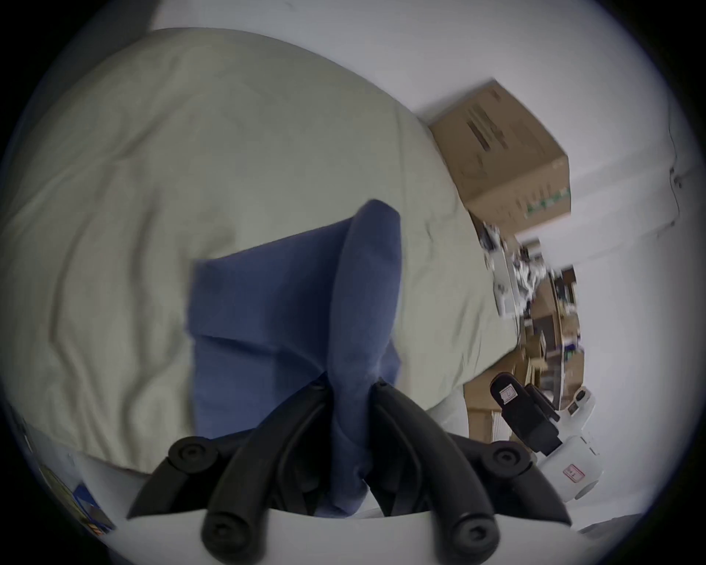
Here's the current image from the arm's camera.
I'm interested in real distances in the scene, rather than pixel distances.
Point (192, 221) lies at a distance from point (217, 129) of about 171 mm.
Point (440, 125) is more remote from the camera than point (312, 173) by 516 mm.
Behind point (198, 234), at a greater camera distance, sits point (217, 129), by 33 mm.
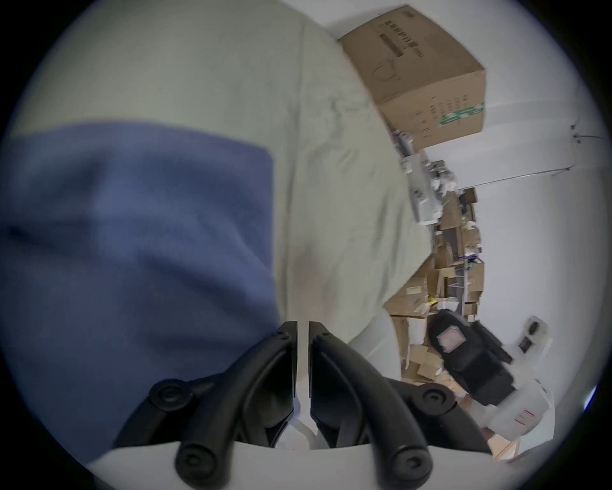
Point (339, 225) lies at a distance from point (383, 196) of about 189 mm.
Point (314, 151) is more remote from the camera than point (168, 168) by 111 mm.
Behind point (200, 356), at a greater camera distance, sits point (383, 196), by 250 mm.
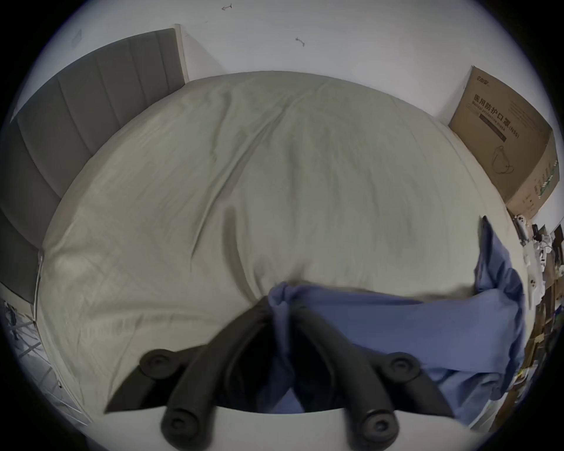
Point (361, 331) lies at a distance from point (241, 298) of about 89 mm.
Point (166, 171) is more remote from the camera than point (205, 307) by 67 mm.
Behind point (326, 276), at a greater camera distance, sits point (395, 159), by 84 mm.
